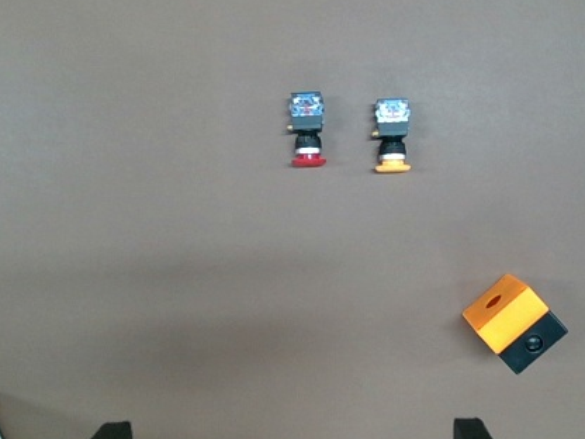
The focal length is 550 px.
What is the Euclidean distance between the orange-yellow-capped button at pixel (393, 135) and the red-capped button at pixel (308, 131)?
Somewhere around 91 millimetres.

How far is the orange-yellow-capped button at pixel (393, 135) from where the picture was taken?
It's roughly 582 millimetres from the lens.

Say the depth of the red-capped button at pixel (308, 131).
The depth is 594 millimetres.

